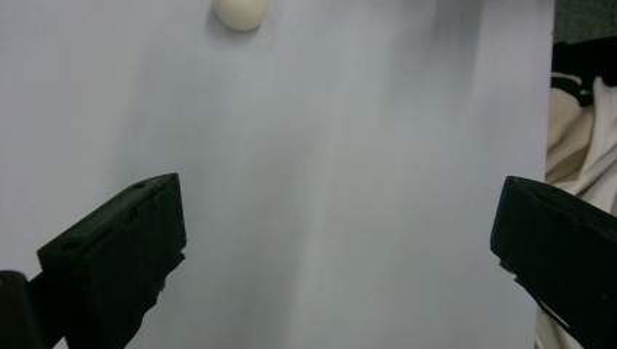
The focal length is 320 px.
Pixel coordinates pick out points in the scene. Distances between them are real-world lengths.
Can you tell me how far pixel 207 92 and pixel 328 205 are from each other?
126 mm

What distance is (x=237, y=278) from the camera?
0.223m

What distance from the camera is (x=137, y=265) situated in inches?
2.76

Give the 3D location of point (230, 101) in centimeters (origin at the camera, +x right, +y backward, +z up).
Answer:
(-6.0, -24.2, 5.7)

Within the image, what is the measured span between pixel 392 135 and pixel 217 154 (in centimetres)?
13.4

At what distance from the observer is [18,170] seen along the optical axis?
22.3cm

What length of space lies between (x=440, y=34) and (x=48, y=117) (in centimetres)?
31.2

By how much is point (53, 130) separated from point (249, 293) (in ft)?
0.610

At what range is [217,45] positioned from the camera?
0.812 ft

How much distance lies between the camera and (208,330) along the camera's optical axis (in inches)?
8.52

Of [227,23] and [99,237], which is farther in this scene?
[227,23]

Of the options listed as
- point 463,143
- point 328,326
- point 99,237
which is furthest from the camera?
point 463,143

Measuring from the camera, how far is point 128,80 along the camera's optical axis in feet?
0.782

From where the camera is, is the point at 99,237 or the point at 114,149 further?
the point at 114,149

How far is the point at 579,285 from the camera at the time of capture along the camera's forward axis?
2.57 inches

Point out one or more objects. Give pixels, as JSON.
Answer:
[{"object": "ball", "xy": [240, 12]}]

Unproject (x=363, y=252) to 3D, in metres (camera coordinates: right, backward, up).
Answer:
(0.040, -0.232, -0.057)

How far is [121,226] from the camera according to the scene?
0.217ft
